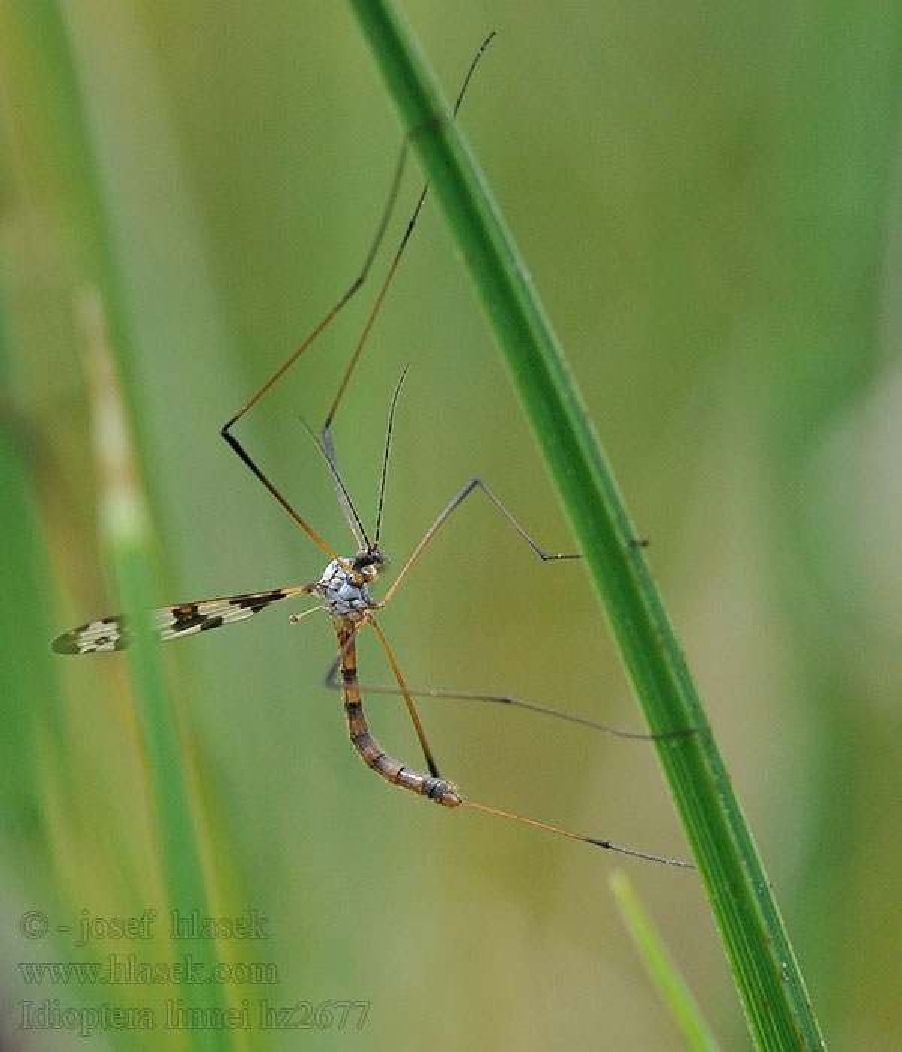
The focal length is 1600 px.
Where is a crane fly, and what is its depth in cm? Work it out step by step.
Pixel: (352, 570)
Opposite edges: (394, 780), (406, 137)
Apparent size = √((406 − 394)² + (780 − 137)²) = 643 px
Physical size ≈ 1.9 cm
Distance from the camera = focal length × physical size ÷ apparent size = 1600 × 1.9 ÷ 643 = 4.7 cm
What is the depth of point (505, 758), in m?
0.061
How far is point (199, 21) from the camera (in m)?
0.058
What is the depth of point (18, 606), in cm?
3.7
